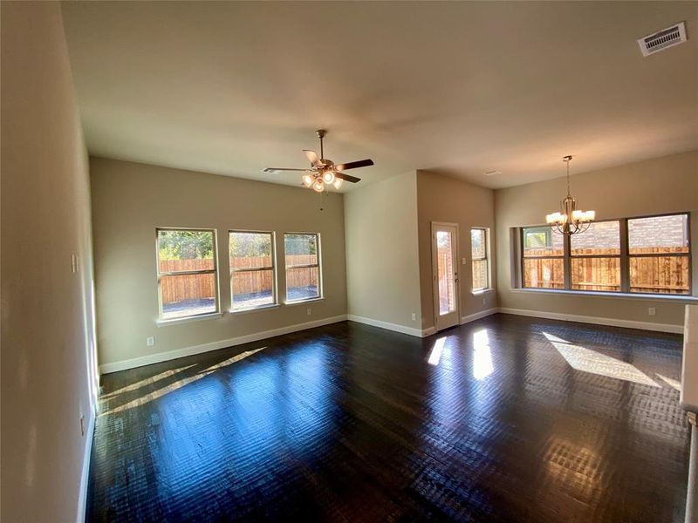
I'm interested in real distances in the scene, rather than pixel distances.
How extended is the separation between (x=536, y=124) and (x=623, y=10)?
1619 millimetres

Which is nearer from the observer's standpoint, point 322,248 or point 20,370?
point 20,370

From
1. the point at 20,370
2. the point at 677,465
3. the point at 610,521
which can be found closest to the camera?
the point at 20,370

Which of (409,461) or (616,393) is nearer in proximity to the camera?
(409,461)

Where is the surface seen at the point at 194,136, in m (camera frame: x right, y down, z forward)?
(-1.76, -1.42, 3.48)

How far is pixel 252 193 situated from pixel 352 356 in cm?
326

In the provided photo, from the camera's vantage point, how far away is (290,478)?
2.08 meters

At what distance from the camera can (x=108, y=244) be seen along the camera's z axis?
409 centimetres

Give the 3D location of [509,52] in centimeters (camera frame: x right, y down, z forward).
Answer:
(116, -151, 221)

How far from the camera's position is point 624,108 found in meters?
3.12

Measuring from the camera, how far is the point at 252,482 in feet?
6.77

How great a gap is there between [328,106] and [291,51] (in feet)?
2.54

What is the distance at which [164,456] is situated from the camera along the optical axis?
7.72ft

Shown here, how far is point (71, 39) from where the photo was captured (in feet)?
6.34

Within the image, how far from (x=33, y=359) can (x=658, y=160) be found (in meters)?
7.54

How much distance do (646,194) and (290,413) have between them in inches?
256

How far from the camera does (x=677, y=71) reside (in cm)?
251

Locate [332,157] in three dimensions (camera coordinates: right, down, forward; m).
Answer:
(-0.23, -1.47, 4.33)

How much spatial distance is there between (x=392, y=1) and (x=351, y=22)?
0.27 m

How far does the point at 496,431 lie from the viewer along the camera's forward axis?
2.54m

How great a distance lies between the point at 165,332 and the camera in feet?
14.8

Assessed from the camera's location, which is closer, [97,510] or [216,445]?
[97,510]

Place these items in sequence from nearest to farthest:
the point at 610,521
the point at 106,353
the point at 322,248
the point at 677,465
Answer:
the point at 610,521, the point at 677,465, the point at 106,353, the point at 322,248
